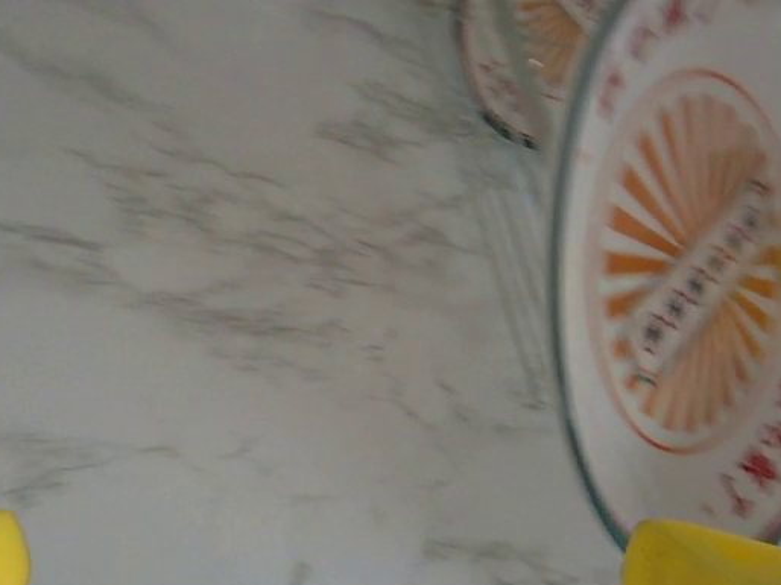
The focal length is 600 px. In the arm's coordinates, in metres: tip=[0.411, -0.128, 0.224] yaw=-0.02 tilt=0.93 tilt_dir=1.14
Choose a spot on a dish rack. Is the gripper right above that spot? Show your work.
Dish rack: pixel (506, 160)
Going straight down, the gripper lands at: (112, 545)
Error right in the picture ≈ 0.263 m
Error up in the picture ≈ 0.296 m
Picture right, in the arm's axes = (cos(yaw), sin(yaw)) = (cos(-0.02), sin(-0.02)) = (1.000, -0.020)
Picture up, in the arm's axes = (-sin(yaw), cos(yaw)) = (0.020, 1.000)
Move = error right × picture right + error up × picture up = 0.263 × (1.000, -0.020) + 0.296 × (0.020, 1.000) = (0.269, 0.291) m
Target = tip + move = (0.411, -0.128) + (0.269, 0.291) = (0.680, 0.163) m
Distance to move = √(0.269² + 0.291²) = 0.396 m
Lined up (within 0.02 m)? 0.396 ≥ 0.02, so no
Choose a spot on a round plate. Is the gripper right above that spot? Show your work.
Round plate: pixel (681, 178)
Going straight down, the gripper lands at: (112, 545)
Error right in the picture ≈ 0.128 m
Error up in the picture ≈ 0.114 m
Picture right, in the arm's axes = (cos(yaw), sin(yaw)) = (cos(-0.02), sin(-0.02)) = (1.000, -0.020)
Picture up, in the arm's axes = (-sin(yaw), cos(yaw)) = (0.020, 1.000)
Move = error right × picture right + error up × picture up = 0.128 × (1.000, -0.020) + 0.114 × (0.020, 1.000) = (0.130, 0.111) m
Target = tip + move = (0.411, -0.128) + (0.130, 0.111) = (0.541, -0.017) m
Distance to move = √(0.130² + 0.111²) = 0.171 m
Lined up (within 0.02 m)? 0.171 ≥ 0.02, so no
